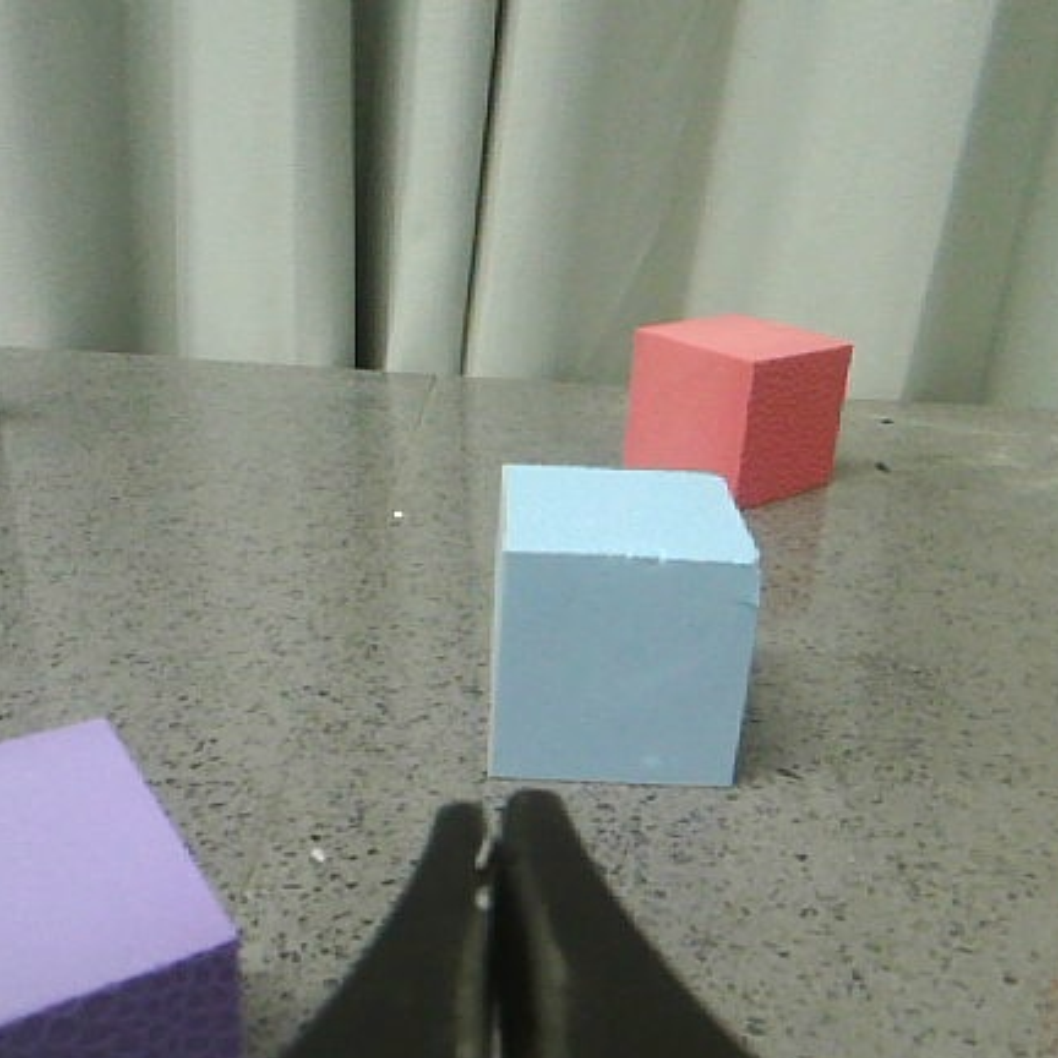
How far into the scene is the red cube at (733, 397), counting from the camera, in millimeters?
around 452 mm
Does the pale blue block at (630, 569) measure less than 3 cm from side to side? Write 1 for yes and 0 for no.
0
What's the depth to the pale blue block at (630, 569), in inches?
around 10.6 in
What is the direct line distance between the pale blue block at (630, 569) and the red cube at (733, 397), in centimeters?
around 20.1 cm
